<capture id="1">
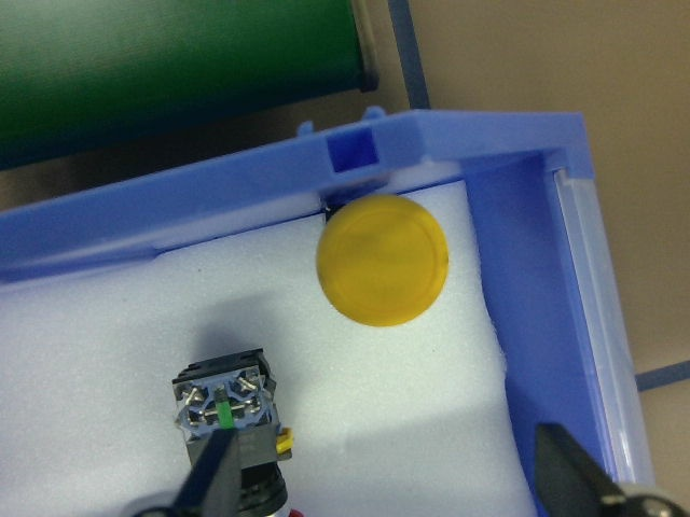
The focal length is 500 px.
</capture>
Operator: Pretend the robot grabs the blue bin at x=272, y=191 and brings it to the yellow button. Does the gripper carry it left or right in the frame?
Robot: right
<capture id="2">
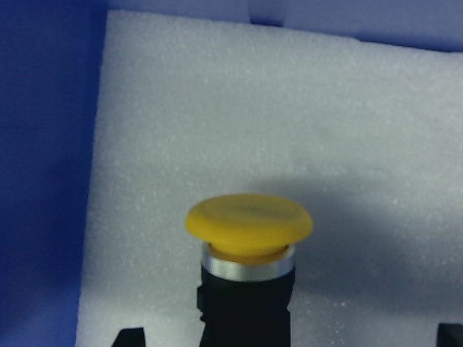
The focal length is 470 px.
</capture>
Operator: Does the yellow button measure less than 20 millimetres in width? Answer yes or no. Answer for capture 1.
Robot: no
